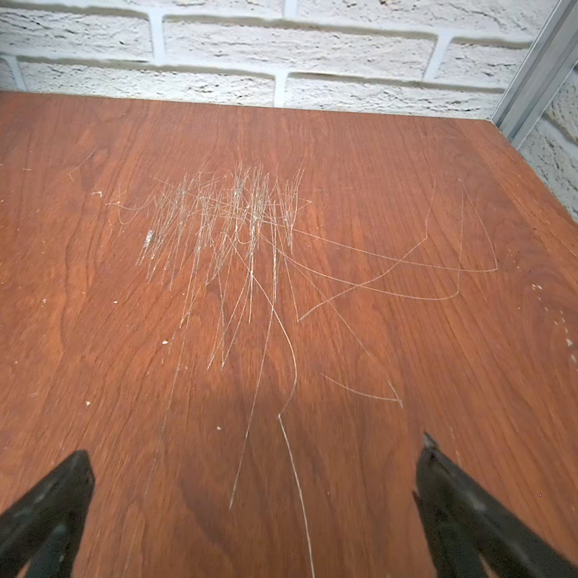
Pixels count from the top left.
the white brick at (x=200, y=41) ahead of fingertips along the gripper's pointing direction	34.1 centimetres
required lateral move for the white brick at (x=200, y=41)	left
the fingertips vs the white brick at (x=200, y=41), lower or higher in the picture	lower
